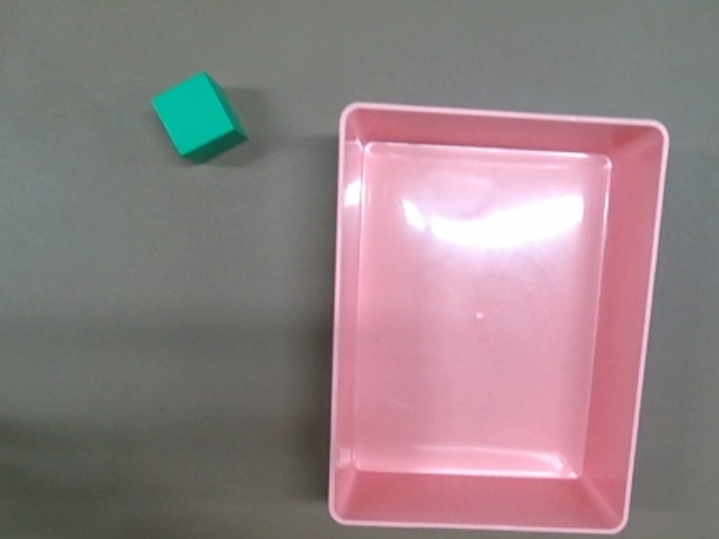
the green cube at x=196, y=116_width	0.052 meters
